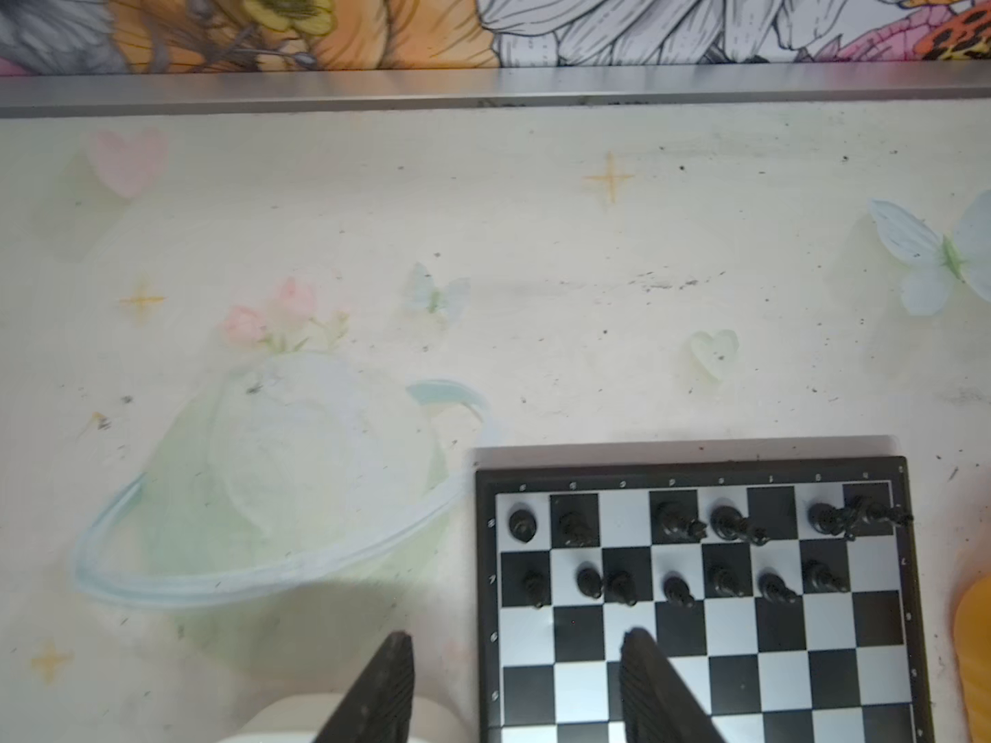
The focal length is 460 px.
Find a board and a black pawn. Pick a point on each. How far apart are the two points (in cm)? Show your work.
Board: pixel (804, 676), depth ~ 28.7 cm
Black pawn: pixel (520, 521), depth ~ 28.1 cm
Gap across the image ~ 19.9 cm
Depth gap = 28.7 - 28.1 = 0.6 cm
Distance = sqrt(gap across the image**2 + depth gap**2) = sqrt(19.9**2 + 0.6**2) = 19.9 cm
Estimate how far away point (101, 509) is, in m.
0.298
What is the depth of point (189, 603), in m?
0.294
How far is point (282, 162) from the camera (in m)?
0.325
